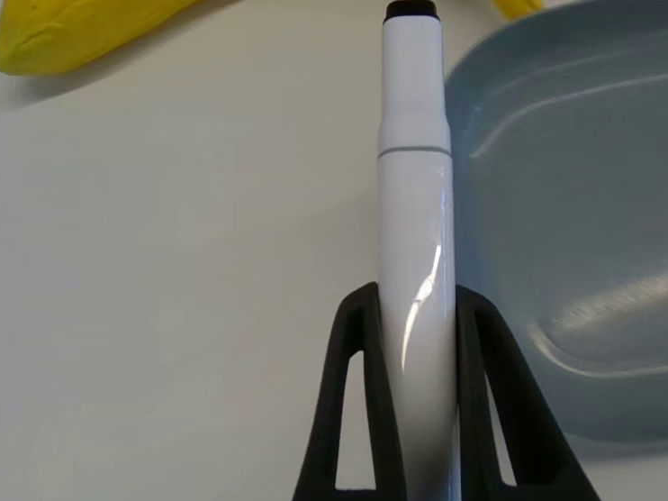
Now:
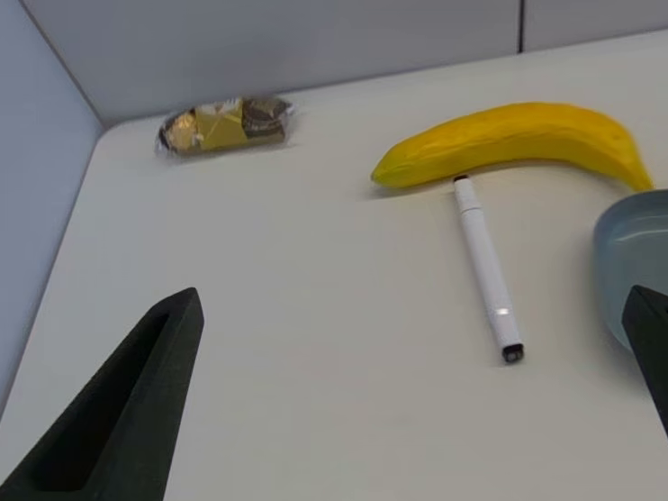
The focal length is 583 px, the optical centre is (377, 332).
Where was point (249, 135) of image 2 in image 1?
out of view
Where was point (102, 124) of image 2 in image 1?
out of view
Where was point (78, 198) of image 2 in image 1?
out of view
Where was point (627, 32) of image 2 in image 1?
out of view
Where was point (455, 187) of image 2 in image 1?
[166, 55]
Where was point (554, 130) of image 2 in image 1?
out of view
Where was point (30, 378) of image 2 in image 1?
out of view
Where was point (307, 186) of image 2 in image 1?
out of view
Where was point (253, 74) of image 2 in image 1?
out of view
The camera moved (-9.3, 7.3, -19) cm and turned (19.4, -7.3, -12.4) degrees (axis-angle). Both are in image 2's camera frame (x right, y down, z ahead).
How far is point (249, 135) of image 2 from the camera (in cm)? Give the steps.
In image 1: out of view, so can't triangulate
Depth by eye ≈ 50.4 cm
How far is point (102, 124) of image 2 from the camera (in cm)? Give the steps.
In image 1: out of view, so can't triangulate
Depth by eye ≈ 57.9 cm
